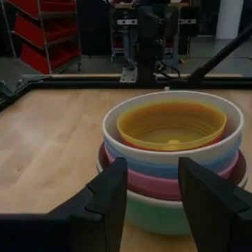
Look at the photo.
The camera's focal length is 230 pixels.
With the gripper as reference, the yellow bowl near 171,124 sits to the right.
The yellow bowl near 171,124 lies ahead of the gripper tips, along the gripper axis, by 19 cm.
